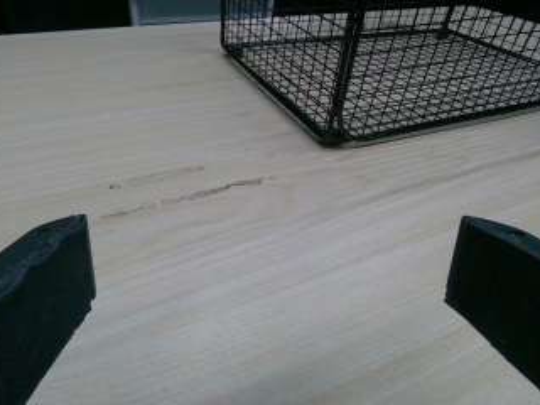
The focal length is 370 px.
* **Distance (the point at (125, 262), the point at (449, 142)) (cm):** 24
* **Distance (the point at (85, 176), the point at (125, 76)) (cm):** 16
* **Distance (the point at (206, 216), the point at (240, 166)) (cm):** 5
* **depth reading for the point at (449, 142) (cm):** 28
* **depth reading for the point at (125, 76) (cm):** 33
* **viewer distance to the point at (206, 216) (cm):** 20
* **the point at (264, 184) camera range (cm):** 22
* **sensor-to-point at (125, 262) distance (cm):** 17
